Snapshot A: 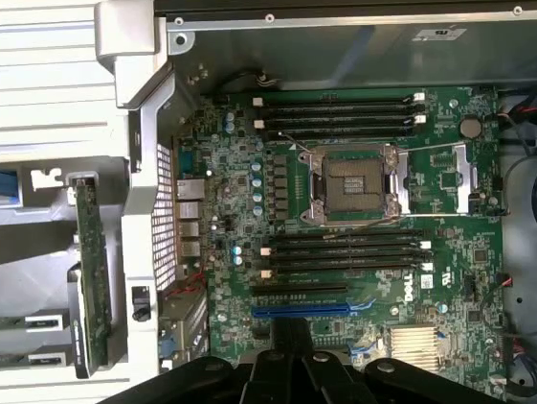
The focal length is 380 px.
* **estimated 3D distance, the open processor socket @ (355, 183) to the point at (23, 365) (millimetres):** 365
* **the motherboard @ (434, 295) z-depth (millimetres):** 360
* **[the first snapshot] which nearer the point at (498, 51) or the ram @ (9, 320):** point at (498, 51)
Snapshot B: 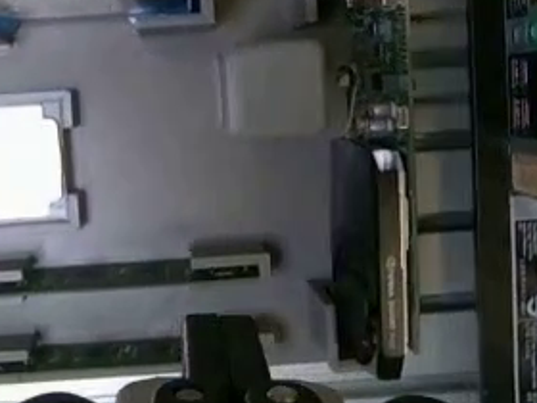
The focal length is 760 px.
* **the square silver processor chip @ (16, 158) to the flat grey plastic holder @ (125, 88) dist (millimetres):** 59
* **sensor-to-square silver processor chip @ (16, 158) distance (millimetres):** 330
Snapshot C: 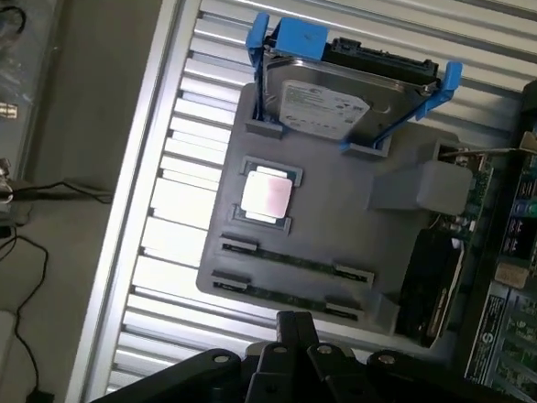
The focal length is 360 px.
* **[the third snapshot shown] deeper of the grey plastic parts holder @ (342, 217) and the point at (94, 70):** point at (94, 70)
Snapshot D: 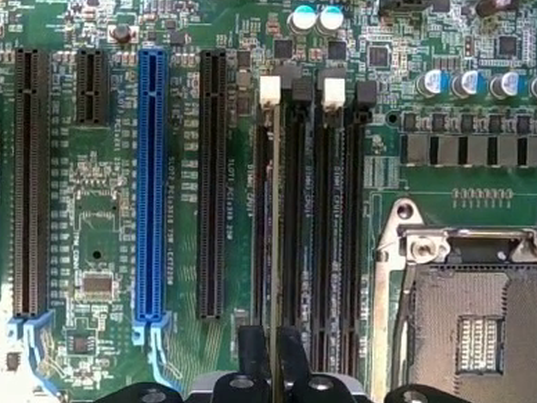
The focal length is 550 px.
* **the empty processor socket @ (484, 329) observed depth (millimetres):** 201
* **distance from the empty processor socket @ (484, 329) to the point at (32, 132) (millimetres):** 171
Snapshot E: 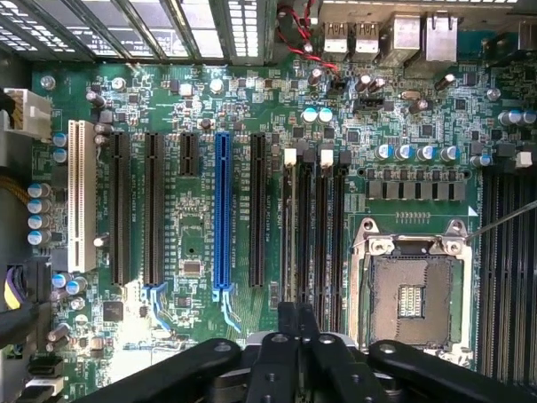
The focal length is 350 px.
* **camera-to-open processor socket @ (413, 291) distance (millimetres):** 214
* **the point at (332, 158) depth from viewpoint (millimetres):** 196
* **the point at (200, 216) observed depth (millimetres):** 213
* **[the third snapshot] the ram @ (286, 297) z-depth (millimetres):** 344
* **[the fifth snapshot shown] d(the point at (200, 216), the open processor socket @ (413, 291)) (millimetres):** 139
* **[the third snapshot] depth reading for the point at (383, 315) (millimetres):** 332
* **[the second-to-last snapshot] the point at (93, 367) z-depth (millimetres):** 190
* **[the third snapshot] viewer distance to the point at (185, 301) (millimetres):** 358
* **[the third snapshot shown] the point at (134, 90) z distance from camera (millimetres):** 1174
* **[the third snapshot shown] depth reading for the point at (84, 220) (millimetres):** 1192
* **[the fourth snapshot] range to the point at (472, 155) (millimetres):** 192
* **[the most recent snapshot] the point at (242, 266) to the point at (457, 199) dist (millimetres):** 137
